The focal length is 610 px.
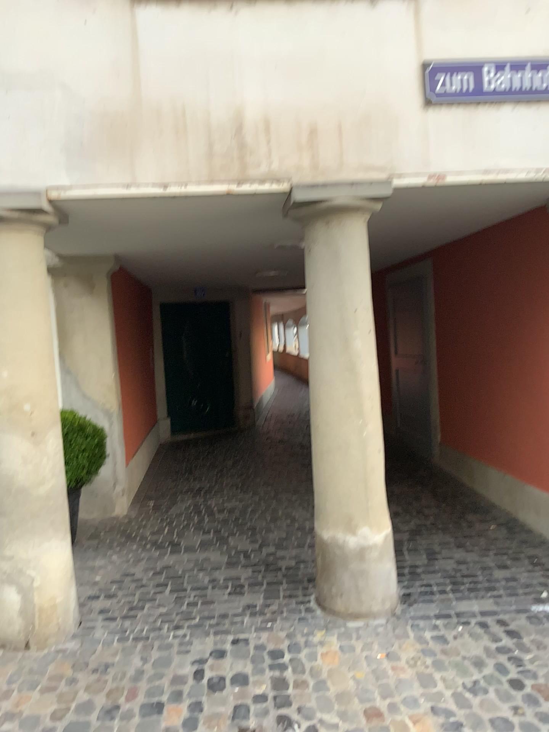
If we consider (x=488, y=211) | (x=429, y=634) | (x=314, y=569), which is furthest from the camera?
(x=488, y=211)

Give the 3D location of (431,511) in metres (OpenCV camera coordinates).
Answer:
(1.20, 1.14, 4.70)

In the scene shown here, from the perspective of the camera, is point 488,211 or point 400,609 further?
point 488,211

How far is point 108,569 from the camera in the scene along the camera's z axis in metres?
3.90

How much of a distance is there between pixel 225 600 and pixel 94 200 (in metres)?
2.26

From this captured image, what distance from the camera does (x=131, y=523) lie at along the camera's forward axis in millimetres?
4746

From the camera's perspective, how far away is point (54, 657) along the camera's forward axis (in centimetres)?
291

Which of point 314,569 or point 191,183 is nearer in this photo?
point 191,183

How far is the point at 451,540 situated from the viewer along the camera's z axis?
4.11 metres

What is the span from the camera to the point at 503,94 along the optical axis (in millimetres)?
3123

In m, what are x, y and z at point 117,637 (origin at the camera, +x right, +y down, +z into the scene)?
(-0.80, 1.37, 3.06)

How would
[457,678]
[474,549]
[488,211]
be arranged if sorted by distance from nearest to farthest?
[457,678] → [474,549] → [488,211]

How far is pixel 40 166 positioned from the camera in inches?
116

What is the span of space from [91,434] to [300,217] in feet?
7.74

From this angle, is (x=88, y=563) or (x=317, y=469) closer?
(x=317, y=469)

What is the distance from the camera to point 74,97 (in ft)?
9.67

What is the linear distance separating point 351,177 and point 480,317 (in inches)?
87.3

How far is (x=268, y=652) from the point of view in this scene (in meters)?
2.86

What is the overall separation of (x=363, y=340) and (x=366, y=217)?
655mm

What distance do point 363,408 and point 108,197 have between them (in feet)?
5.44

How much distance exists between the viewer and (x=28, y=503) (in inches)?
119

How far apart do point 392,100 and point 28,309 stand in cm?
210

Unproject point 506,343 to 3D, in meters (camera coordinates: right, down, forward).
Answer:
(1.71, -0.15, 4.52)
